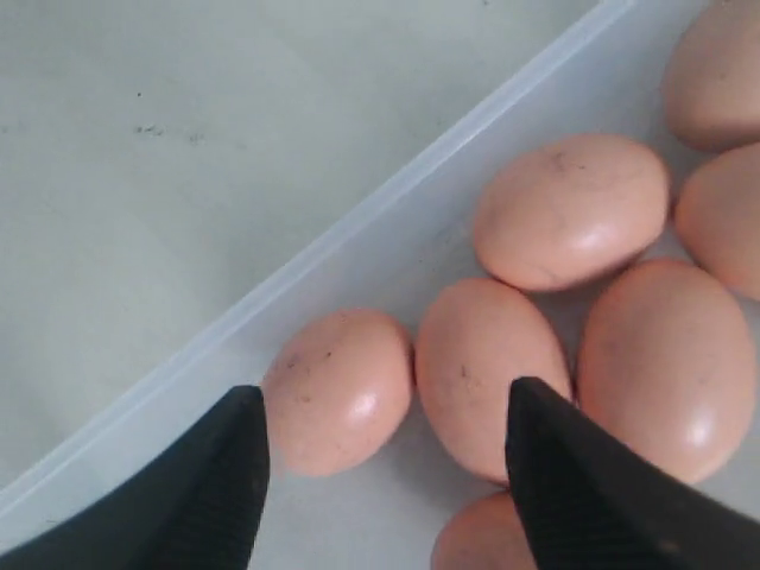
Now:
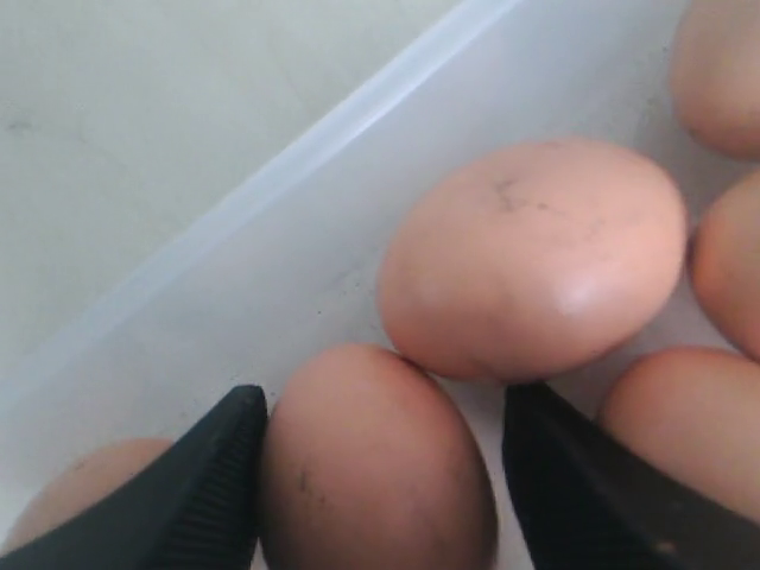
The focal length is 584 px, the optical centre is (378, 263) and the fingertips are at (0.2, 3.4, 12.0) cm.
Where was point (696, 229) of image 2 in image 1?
[677, 195]
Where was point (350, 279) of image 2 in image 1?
[443, 236]
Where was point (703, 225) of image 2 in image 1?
[681, 191]
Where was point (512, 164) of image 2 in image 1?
[561, 145]
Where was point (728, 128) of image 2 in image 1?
[695, 132]
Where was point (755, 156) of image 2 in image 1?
[715, 149]
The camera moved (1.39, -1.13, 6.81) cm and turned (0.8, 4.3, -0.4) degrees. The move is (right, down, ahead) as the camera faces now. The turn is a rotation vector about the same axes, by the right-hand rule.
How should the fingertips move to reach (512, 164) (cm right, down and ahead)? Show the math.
In image 1: (561, 145)
Lens distortion: small
Without the rotation = (561, 145) rotated by (-0.8, -4.3, 0.4) degrees = (514, 157)
Parallax in y = 157 - 164 = -7 px, too small to triangulate
Estimated depth: about 10.0 cm
Right of the camera = (x - centre x) * depth / focal length = (512 - 378) * 10.0 / 584 = 2.3 cm
Down from the camera = (y - centre y) * depth / focal length = (164 - 263) * 10.0 / 584 = -1.7 cm
From the fingertips = (right, down, depth) - fingertips = (2.3, -1.7, 10.0) - (0.2, 3.4, 12.0) = (2.1, -5.1, -2.0) cm
Would the fingertips close on that exact spot? no
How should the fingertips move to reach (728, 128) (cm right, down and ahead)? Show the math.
In image 1: (695, 132)
Lens distortion: small
Without the rotation = (695, 132) rotated by (-0.8, -4.3, 0.4) degrees = (640, 147)
Parallax in x = 640 - 728 = -88 px
Pixels from centre = 640 - 378 = 262 px
Depth = (focal length * move right - pixels from centre * move ahead) / parallax = (584 * 1.39 - 262 * 6.81) / (-88) = (811.76 - 1784.22) / (-88) = -972.46 / (-88) = 11.1 cm
Right of the camera = (x - centre x) * depth / focal length = (728 - 378) * 11.1 / 584 = 6.7 cm
Down from the camera = (y - centre y) * depth / focal length = (128 - 263) * 11.1 / 584 = -2.6 cm
From the fingertips = (right, down, depth) - fingertips = (6.7, -2.6, 11.1) - (0.2, 3.4, 12.0) = (6.5, -6.0, -0.9) cm
Would the fingertips close on that exact spot? no
